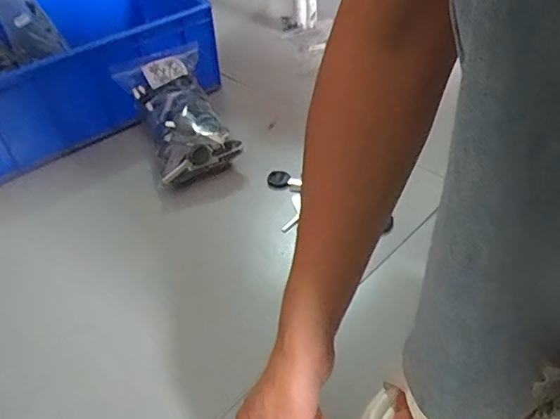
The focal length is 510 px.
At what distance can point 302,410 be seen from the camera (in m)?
0.345

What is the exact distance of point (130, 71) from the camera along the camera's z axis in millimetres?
721

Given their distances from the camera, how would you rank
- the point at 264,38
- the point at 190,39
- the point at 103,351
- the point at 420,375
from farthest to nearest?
the point at 264,38 → the point at 190,39 → the point at 103,351 → the point at 420,375

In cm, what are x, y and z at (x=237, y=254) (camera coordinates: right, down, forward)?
(-5.6, 6.0, 67.8)

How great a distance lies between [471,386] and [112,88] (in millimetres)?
628

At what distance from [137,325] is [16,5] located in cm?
52.0

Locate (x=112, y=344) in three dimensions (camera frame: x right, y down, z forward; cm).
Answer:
(-21.1, 17.0, 64.3)

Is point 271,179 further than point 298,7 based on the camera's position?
No

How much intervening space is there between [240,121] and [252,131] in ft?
0.086

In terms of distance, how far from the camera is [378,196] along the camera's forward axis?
13.01 inches

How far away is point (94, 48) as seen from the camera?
67.6 centimetres

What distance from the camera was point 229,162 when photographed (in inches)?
26.29

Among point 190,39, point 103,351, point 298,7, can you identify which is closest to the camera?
point 103,351

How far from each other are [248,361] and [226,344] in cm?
3.7

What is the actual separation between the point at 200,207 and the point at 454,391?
17.66 inches

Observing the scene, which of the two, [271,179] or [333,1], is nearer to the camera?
[271,179]

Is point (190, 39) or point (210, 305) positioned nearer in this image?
point (210, 305)

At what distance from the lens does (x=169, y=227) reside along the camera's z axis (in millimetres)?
650

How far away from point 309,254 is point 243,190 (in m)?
0.334

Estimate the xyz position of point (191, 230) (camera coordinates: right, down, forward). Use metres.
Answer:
(-0.114, 0.027, 0.657)

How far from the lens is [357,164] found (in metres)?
0.317

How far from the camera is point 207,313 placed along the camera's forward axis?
678mm

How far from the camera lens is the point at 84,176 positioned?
0.692 metres
